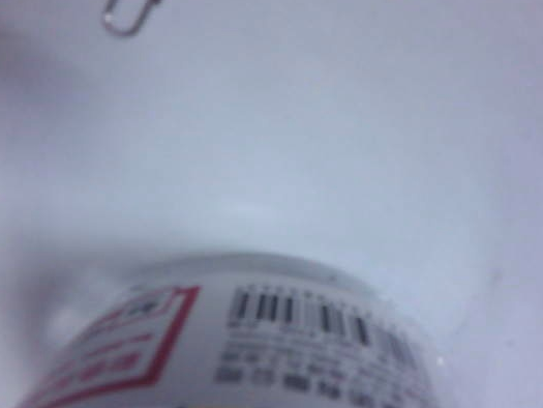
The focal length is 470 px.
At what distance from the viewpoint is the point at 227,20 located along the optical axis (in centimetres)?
8.4

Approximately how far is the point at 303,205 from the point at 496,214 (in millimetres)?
38

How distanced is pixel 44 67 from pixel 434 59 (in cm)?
7.2

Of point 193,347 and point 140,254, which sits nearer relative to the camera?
point 193,347

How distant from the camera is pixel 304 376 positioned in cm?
7.2

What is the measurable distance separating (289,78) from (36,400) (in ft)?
0.23

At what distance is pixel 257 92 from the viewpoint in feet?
0.29

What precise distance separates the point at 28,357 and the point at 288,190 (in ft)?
0.23

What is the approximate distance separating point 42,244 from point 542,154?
10.1 cm

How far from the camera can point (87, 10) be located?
8.5cm

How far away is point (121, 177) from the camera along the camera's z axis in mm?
94

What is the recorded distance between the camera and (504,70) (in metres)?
0.08

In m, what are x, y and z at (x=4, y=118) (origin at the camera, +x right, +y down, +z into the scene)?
(-0.051, -0.016, 0.092)

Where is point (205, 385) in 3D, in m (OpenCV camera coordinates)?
(-0.010, 0.026, 0.069)

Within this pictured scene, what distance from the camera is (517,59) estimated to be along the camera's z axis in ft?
0.27

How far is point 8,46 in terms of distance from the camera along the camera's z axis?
87 mm

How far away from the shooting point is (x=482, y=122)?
0.09 metres

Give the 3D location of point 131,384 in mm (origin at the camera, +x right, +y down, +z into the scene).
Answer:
(-21, 27, 72)

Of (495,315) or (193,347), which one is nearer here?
(193,347)

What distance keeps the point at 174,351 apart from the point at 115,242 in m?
0.03
